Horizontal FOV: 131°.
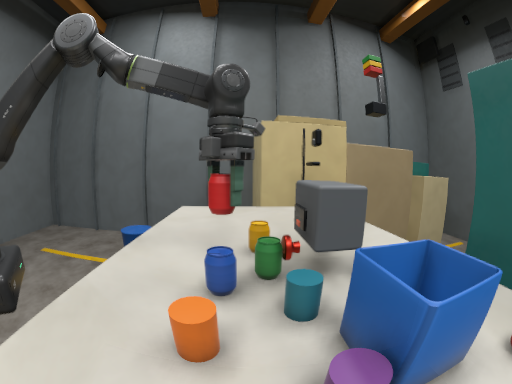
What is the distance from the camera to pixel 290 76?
123.01 inches

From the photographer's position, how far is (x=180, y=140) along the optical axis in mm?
3110

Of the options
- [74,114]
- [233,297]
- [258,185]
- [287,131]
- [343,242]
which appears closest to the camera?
[233,297]

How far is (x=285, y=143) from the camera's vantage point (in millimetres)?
2017

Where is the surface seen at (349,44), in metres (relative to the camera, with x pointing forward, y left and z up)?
(3.122, -1.659, 2.617)

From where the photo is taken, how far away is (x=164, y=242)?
22.75 inches

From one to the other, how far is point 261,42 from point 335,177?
2.536 metres

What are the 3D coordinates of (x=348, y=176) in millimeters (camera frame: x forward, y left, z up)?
(1445, -636, 107)

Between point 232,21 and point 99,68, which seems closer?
point 99,68

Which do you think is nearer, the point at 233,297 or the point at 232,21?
the point at 233,297

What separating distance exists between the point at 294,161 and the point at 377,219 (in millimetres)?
917

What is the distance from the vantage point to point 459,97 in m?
2.432

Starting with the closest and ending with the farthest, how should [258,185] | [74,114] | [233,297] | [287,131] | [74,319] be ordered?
[74,319]
[233,297]
[287,131]
[258,185]
[74,114]

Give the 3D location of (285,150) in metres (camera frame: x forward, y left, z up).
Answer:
(2.024, -0.272, 0.383)

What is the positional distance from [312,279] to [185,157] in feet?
10.286

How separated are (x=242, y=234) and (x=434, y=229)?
294.1cm

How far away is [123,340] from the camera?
198 millimetres

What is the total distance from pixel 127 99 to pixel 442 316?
3.932 meters

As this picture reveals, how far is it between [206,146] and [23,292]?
2.244m

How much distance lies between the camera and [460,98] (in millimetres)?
2414

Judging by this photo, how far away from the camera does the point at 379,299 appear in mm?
165

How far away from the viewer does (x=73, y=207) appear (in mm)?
3058

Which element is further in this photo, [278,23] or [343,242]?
[278,23]
